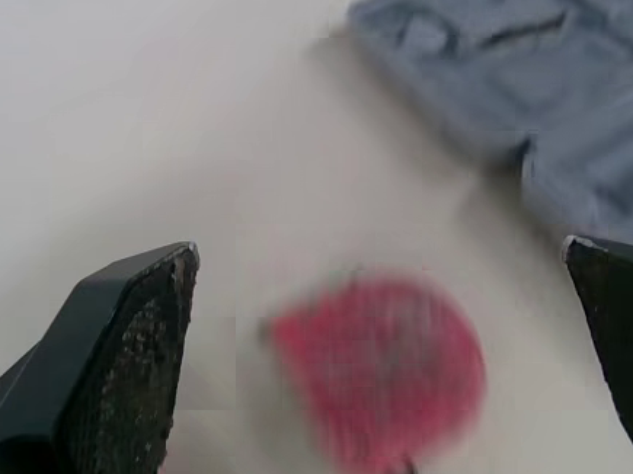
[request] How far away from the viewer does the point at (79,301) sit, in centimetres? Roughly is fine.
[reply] 7
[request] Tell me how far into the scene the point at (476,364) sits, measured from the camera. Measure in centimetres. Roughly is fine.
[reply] 18
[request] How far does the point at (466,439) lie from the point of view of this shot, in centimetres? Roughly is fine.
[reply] 17
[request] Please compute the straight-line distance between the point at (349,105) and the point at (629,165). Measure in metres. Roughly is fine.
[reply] 0.12
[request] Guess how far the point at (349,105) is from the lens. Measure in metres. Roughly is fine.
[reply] 0.27
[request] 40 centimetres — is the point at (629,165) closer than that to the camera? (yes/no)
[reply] Yes.
